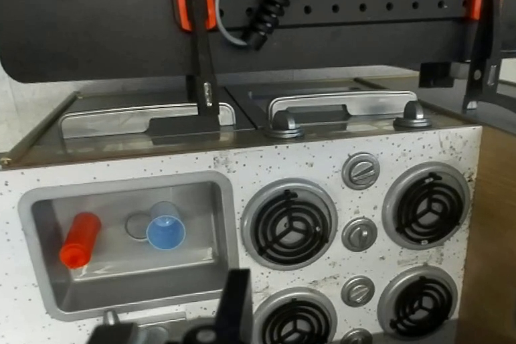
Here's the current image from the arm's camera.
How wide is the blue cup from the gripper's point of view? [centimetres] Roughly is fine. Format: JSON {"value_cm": 4}
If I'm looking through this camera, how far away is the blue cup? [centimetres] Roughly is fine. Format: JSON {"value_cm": 62}
